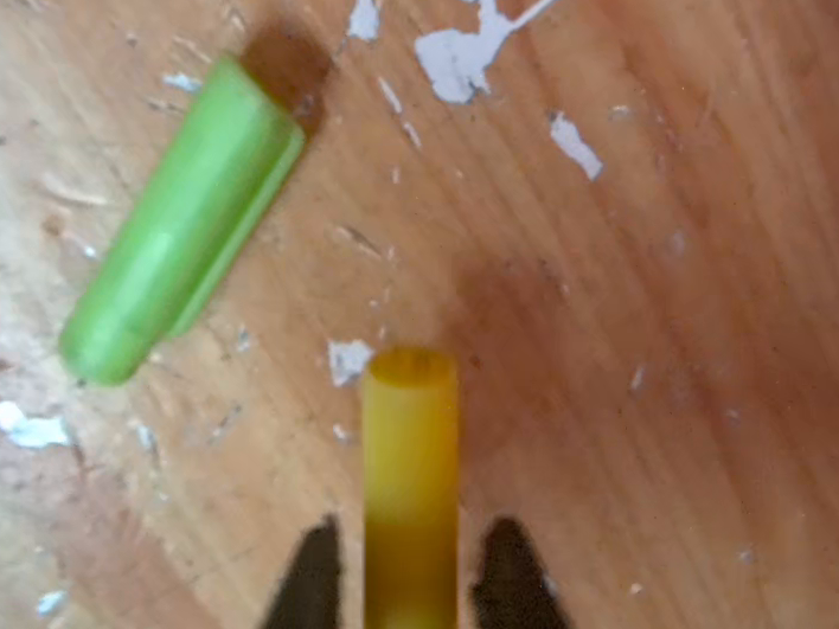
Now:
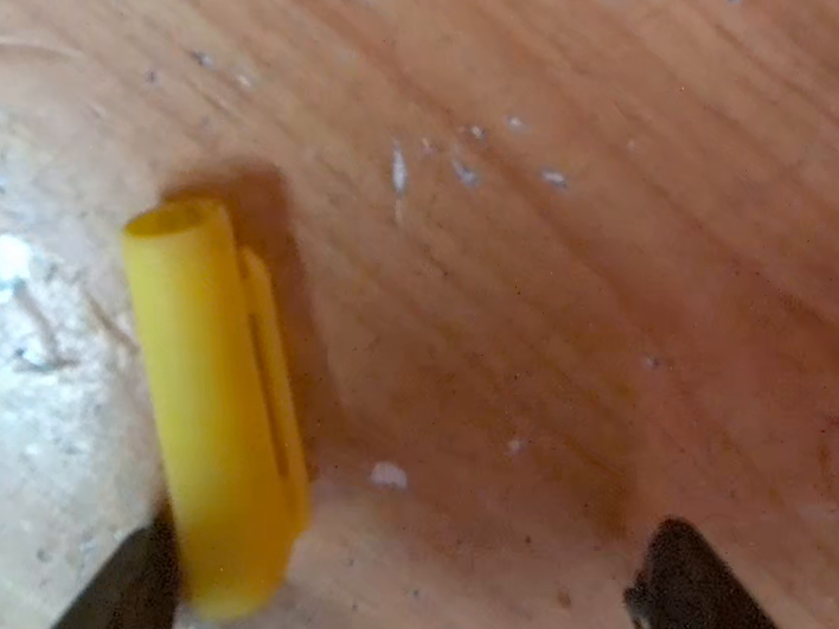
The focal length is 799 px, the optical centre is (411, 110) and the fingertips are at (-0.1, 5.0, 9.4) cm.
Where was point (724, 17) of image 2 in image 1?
out of view
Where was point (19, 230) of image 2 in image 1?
[370, 340]
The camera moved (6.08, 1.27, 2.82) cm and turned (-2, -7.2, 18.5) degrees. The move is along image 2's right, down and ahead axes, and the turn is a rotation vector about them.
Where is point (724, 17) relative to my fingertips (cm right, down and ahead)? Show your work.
Match in image 1: out of view, so can't triangulate
Depth by eye ≈ 8.8 cm
Right of the camera = (x − centre x) × depth / focal length = (724 − 411) × 8.8 / 799 = 3.4 cm
Down from the camera = (y − centre y) × depth / focal length = (17 − 110) × 8.8 / 799 = -1.0 cm
From the fingertips = (right, down, depth) − fingertips = (3.4, -1.0, 8.8) − (-0.1, 5.0, 9.4) = (3.5, -6.0, -0.6) cm
Would the fingertips close on that exact spot? no
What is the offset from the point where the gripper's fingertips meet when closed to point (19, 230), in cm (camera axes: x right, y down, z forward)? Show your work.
Match in image 1: (370, 340)
Lens distortion: small
Corrected for the turn = (370, 340) rotated by (2, 7.2, -18.5) degrees = (539, 297)
Shift in x = 539 − 19 = 520 px
Pixels from centre = 539 − 411 = 128 px
Depth = (focal length × move right − pixels from centre × move ahead) / shift = (799 × 6.08 − 128 × 2.82) / 520 = (4857.92 − 360.96) / 520 = 4496.96 / 520 = 8.6 cm
Right of the camera = (x − centre x) × depth / focal length = (19 − 411) × 8.6 / 799 = -4.2 cm
Down from the camera = (y − centre y) × depth / focal length = (230 − 110) × 8.6 / 799 = 1.3 cm
From the fingertips = (right, down, depth) − fingertips = (-4.2, 1.3, 8.6) − (-0.1, 5.0, 9.4) = (-4.1, -3.7, -0.8) cm
Would the fingertips close on that exact spot? no
